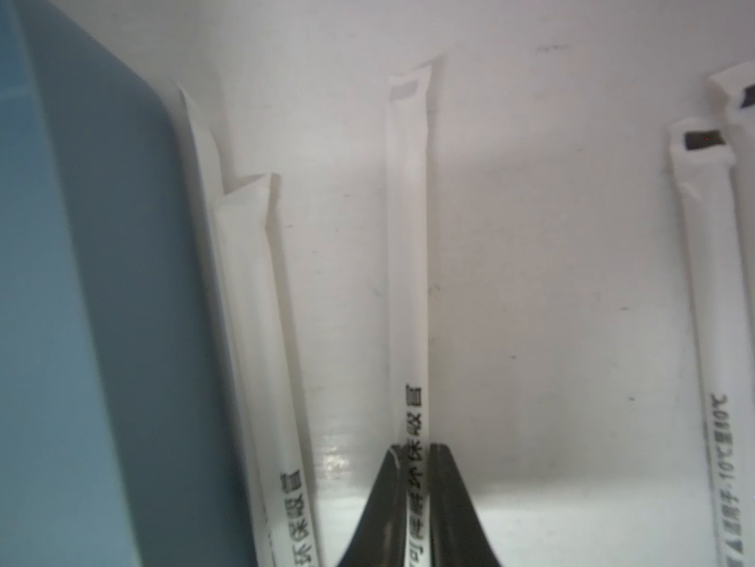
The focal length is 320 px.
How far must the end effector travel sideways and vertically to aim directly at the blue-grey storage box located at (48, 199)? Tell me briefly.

Roughly 0.062 meters to the left and 0.075 meters up.

